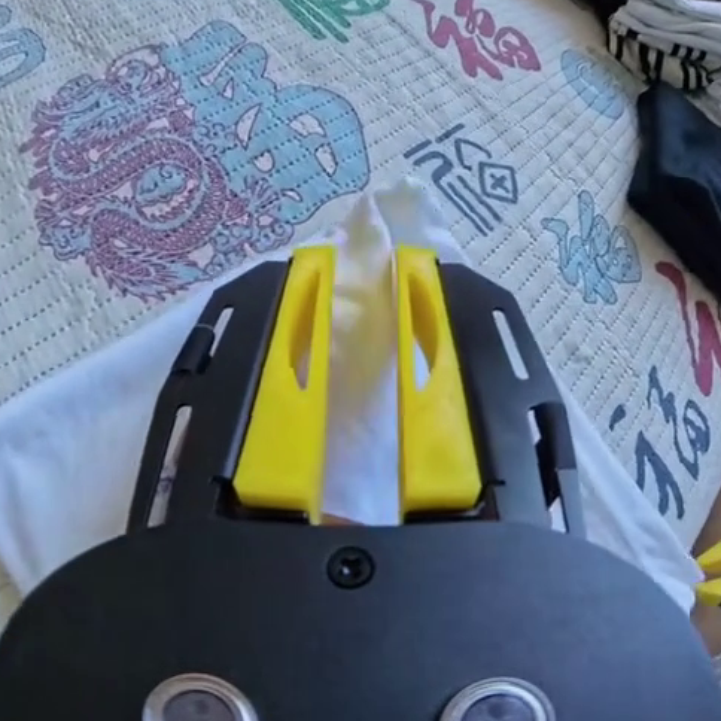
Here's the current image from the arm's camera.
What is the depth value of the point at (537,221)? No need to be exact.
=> 26 cm
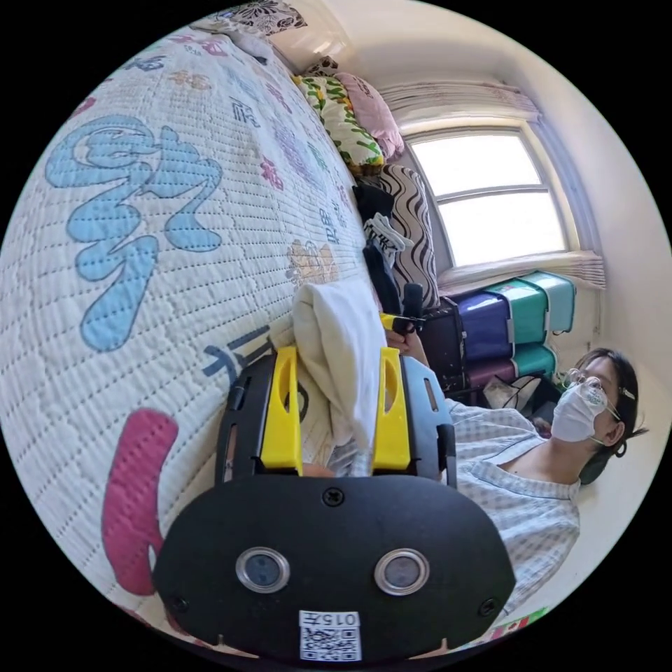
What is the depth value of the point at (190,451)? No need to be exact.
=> 7 cm
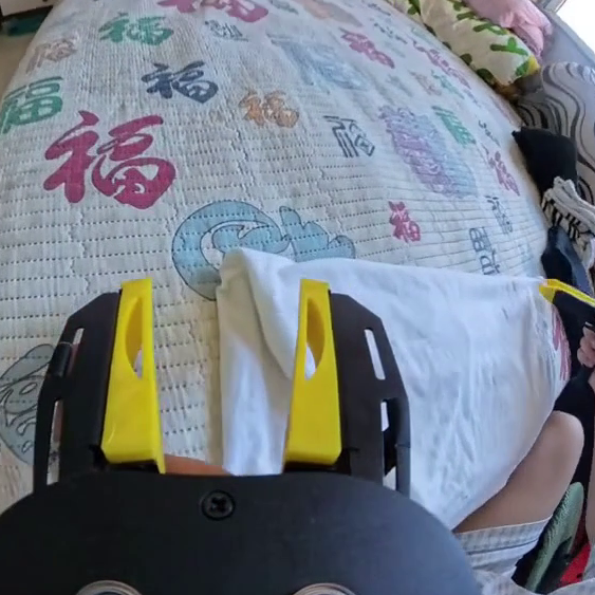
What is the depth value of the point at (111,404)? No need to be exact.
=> 6 cm
